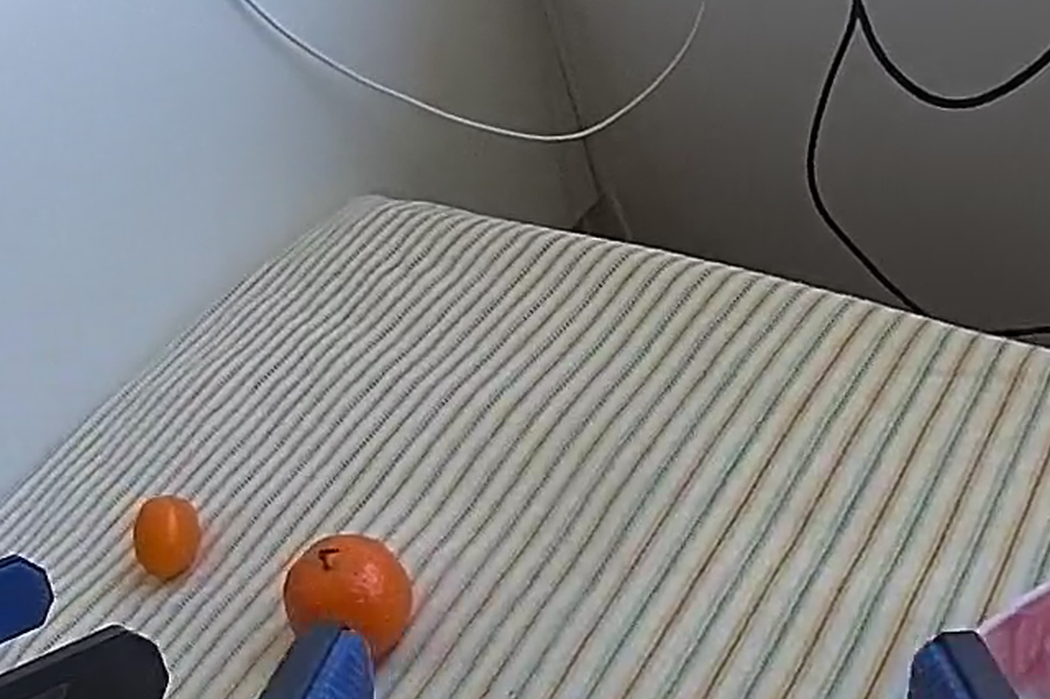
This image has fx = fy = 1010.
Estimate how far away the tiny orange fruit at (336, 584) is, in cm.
28.7
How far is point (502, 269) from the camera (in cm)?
40.5
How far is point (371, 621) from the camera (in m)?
0.27
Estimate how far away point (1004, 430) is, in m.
0.28
